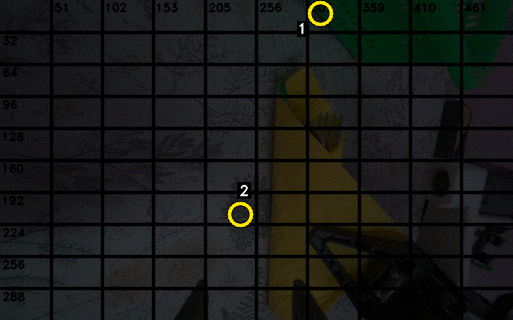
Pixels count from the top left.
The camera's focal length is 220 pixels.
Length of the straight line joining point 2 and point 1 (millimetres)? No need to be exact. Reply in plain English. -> Somewhere around 174 mm.
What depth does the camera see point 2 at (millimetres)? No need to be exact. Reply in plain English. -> About 179 mm from the camera.
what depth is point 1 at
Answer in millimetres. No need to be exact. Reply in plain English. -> Close to 191 mm.
